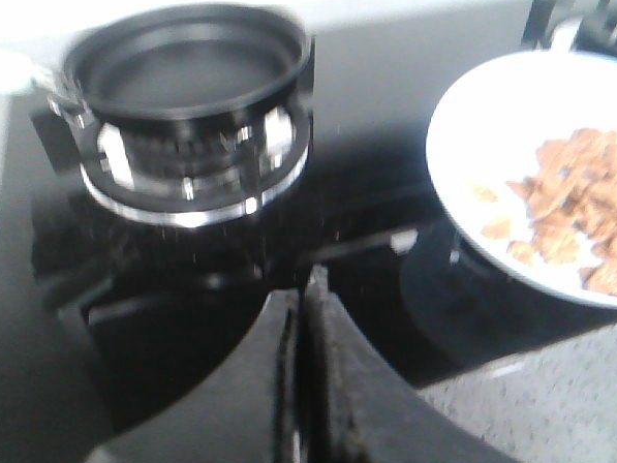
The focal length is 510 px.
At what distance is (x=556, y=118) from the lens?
0.339m

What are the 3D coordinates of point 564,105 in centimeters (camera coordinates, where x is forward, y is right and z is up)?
(34.1, 17.1, 8.4)

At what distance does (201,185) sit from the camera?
0.360 metres

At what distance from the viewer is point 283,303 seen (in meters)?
0.103

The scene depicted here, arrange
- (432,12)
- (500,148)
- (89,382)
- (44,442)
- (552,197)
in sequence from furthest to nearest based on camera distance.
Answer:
(432,12), (500,148), (552,197), (89,382), (44,442)

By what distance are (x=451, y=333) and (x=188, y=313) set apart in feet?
0.495

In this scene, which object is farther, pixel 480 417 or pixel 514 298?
pixel 514 298

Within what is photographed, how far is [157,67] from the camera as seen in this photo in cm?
38.3

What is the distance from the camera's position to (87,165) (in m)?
0.371

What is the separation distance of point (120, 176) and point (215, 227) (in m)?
0.083

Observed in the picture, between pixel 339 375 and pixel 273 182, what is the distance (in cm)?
29.4

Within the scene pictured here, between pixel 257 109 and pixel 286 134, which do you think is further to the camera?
pixel 286 134

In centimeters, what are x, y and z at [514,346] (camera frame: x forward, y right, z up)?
(28.5, 11.3, -6.3)

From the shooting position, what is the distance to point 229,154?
35.6cm

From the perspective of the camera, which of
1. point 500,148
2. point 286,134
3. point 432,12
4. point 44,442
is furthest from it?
point 432,12

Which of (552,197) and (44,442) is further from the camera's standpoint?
(552,197)

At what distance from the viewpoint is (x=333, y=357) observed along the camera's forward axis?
0.274ft

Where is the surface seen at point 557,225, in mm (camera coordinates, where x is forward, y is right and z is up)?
(289, 140, 3)

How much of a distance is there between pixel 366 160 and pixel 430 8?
12.58 inches

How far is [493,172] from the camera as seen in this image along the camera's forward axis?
313 mm

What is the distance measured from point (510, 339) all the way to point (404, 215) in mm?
109

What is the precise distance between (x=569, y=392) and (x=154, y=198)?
0.901ft

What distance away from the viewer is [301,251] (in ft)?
1.093
